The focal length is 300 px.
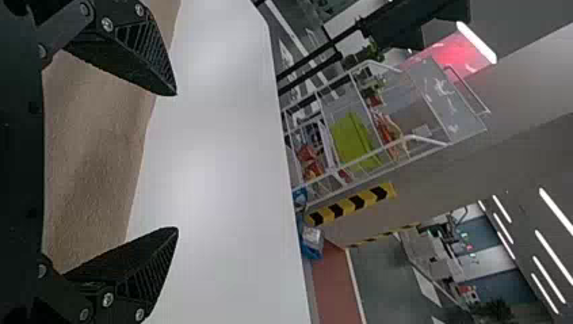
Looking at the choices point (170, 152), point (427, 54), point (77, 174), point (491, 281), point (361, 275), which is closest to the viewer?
point (77, 174)

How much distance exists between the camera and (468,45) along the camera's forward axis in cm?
260.0

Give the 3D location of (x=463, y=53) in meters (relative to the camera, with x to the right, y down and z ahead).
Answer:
(1.586, -0.969, 2.579)

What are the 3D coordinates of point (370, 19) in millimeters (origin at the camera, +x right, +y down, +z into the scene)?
(623, -1055, 2154)

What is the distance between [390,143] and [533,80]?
1283mm

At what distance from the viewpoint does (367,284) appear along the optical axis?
3.348m

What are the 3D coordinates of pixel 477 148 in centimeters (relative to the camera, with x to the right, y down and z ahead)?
(133.1, -9.4, 201.6)

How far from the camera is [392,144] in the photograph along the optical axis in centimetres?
163.3

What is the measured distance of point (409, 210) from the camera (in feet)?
8.379

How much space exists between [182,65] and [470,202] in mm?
2758

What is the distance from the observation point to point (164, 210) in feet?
1.059

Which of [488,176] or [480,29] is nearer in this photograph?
[488,176]

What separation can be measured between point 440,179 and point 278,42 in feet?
11.094

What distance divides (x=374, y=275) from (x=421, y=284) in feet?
10.502

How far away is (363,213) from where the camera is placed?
99.84 inches

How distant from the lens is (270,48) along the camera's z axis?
3.181ft

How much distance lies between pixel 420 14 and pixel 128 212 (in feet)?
7.665

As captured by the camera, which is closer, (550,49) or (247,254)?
(247,254)

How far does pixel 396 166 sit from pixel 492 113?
91.9 cm

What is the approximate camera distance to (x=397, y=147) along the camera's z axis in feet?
5.616

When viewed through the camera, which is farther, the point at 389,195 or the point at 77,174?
the point at 389,195

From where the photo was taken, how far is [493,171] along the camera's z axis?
220.0 cm

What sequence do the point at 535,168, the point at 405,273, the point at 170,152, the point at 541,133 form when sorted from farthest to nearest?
the point at 405,273 > the point at 535,168 > the point at 541,133 > the point at 170,152
